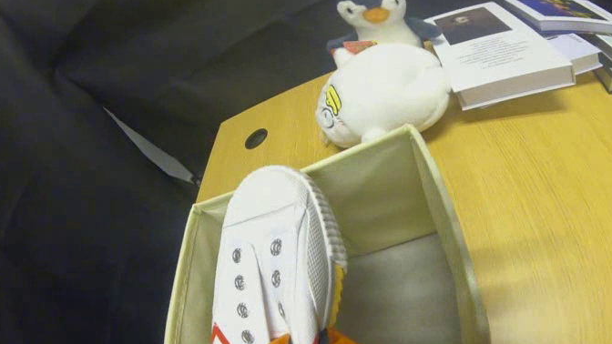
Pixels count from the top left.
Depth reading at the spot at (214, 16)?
563 mm

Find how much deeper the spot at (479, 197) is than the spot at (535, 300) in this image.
95 mm

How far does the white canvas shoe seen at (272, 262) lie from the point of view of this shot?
143 mm

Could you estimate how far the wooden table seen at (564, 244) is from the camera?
201 mm

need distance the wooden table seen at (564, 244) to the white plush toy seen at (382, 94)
272 mm

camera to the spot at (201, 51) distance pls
630 mm

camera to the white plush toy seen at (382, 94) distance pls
333 mm

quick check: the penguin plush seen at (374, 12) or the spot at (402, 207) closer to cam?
the spot at (402, 207)

